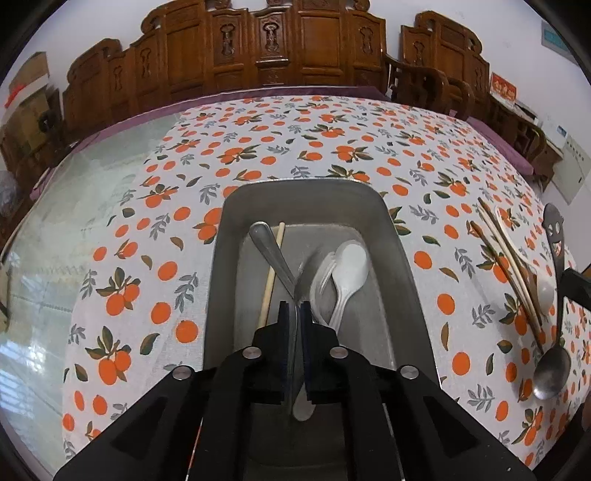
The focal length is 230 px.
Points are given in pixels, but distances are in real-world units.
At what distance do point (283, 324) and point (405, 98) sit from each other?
1035 mm

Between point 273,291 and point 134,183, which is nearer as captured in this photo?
point 273,291

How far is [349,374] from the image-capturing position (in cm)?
6.7

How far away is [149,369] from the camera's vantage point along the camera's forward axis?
0.136 m

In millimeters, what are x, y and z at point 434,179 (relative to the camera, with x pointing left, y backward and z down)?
(-203, -275, -106)

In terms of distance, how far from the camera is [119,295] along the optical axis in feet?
0.567

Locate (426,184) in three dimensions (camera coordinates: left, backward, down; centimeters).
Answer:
(-18.1, -26.6, -9.2)

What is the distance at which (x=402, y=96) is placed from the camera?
2.412 ft

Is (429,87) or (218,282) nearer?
(218,282)

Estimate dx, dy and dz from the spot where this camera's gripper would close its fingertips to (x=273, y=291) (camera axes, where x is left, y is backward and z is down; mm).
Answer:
(17, -47, -4)

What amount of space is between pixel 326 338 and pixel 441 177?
31.9 cm

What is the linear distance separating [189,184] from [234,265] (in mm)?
156

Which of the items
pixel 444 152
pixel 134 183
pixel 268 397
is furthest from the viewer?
pixel 444 152

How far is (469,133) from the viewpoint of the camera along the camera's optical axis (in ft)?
1.435

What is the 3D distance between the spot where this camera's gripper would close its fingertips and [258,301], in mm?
51

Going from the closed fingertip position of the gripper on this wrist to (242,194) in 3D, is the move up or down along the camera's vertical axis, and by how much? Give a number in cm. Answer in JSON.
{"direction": "up", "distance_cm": 8.1}

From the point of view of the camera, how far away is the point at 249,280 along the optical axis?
183mm

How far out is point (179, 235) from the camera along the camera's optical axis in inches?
8.45

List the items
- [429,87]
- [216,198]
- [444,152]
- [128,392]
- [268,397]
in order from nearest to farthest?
[268,397] → [128,392] → [216,198] → [444,152] → [429,87]

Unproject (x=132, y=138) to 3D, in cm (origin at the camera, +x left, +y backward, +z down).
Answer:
(40.3, -40.2, -28.0)

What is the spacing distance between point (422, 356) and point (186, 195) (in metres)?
0.285

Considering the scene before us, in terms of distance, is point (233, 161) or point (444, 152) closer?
point (233, 161)

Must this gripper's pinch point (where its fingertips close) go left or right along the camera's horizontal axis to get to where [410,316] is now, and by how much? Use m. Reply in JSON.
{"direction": "right", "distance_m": 0.073}

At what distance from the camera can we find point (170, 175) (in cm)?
28.1

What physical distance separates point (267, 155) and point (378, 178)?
153 millimetres

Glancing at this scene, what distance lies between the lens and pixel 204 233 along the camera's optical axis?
0.708 ft

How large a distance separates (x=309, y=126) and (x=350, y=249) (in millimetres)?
275
